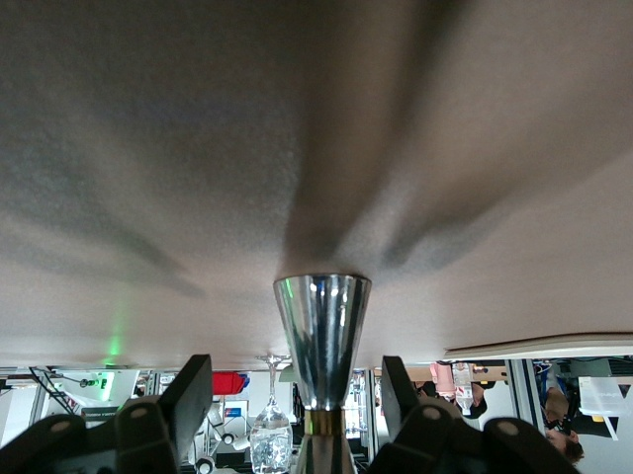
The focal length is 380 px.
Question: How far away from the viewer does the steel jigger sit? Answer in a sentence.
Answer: That's 14.2 centimeters.

